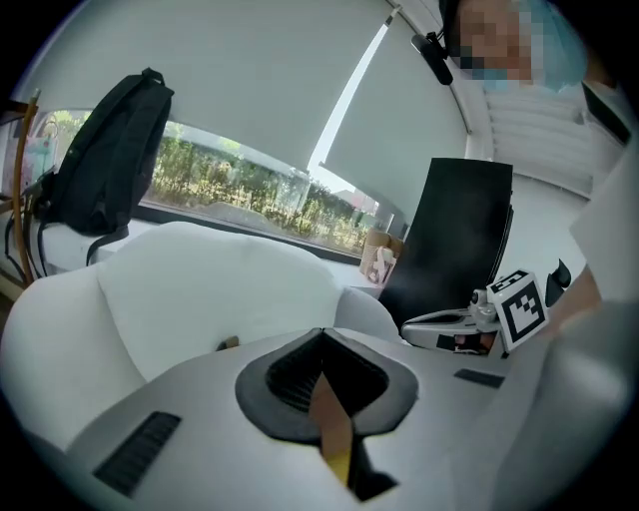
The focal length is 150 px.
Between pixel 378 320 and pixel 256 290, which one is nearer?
pixel 256 290

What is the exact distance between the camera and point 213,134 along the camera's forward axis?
37.0cm

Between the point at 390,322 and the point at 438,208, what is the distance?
474mm

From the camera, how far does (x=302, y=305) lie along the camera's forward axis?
11.51 inches

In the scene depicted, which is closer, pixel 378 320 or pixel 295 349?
pixel 295 349

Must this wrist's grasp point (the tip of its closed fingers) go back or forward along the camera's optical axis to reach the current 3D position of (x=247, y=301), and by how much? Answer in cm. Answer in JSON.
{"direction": "forward", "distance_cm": 12.4}

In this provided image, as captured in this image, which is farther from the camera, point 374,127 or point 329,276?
point 374,127

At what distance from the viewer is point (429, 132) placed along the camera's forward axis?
2.590 feet

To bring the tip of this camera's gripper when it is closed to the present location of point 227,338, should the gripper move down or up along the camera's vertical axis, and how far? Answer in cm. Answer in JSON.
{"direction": "down", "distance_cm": 7.9}

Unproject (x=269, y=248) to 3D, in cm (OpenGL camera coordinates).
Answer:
(-10.2, 1.1, -29.1)

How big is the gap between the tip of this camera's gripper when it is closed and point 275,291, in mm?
186

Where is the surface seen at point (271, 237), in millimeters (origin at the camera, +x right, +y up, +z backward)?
(-219, 73, -647)

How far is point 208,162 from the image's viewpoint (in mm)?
459

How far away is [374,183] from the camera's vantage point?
0.709m

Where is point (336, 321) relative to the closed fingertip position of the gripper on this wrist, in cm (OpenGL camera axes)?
(3.2, -11.4, -23.8)

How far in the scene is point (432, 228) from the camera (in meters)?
0.503

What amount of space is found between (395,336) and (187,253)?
1.640ft

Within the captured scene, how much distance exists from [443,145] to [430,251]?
4.049ft

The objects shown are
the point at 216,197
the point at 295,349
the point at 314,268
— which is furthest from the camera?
the point at 216,197

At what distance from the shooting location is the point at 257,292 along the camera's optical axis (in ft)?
0.819

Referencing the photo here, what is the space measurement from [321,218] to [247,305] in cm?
66.9

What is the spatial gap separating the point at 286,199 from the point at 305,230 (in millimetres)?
192

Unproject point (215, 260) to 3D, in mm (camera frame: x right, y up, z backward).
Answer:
(-169, -12, -214)

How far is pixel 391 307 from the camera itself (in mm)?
589

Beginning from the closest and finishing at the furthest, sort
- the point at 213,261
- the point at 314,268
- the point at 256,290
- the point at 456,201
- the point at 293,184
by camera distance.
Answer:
the point at 213,261 < the point at 256,290 < the point at 314,268 < the point at 456,201 < the point at 293,184

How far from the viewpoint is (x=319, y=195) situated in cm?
76.0

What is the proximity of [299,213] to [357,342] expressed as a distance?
28.72 inches
